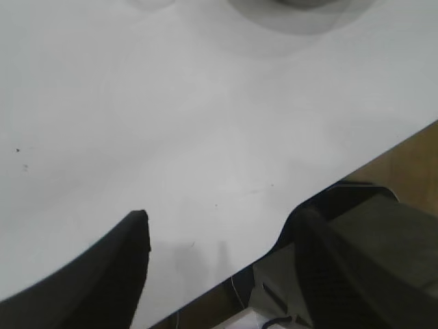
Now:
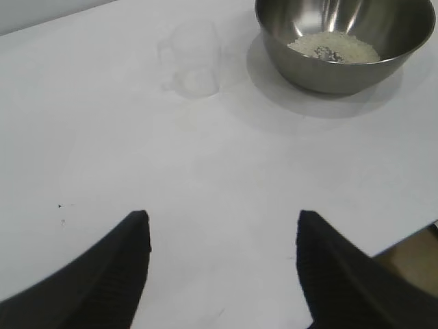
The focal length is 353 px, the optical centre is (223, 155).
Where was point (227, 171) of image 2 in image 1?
[192, 103]
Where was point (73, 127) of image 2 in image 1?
[11, 52]
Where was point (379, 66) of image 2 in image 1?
out of view
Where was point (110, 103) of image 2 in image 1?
[49, 18]
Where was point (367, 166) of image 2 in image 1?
[336, 91]
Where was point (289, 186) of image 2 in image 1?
[256, 118]
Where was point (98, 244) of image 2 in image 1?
on the gripper
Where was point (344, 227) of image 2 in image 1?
[308, 158]
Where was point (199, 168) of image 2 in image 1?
[162, 100]
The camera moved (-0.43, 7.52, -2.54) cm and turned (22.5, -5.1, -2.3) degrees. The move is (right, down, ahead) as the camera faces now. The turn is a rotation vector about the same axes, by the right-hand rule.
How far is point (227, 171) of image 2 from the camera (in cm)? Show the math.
Match in image 1: (192, 103)
Lens distortion: small
Corrected for the turn = (192, 103) rotated by (-22.5, 5.1, 2.3) degrees = (223, 243)
Shift in y = 243 - 171 = 72 px
Pixels from centre = 243 - 155 = 88 px
Depth = (focal length * move down - pixels from centre * move ahead) / shift = (353 * 7.52 - 88 * (-2.54)) / 72 = (2654.56 - (-223.52)) / 72 = 2878.08 / 72 = 40.0 cm
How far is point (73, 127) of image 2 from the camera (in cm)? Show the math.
Match in image 1: (11, 52)
Lens distortion: small
Corrected for the turn = (11, 52) rotated by (-22.5, 5.1, 2.3) degrees = (60, 188)
Shift in y = 188 - 127 = 61 px
Pixels from centre = 188 - 155 = 33 px
Depth = (focal length * move down - pixels from centre * move ahead) / shift = (353 * 7.52 - 33 * (-2.54)) / 61 = (2654.56 - (-83.82)) / 61 = 2738.38 / 61 = 44.9 cm
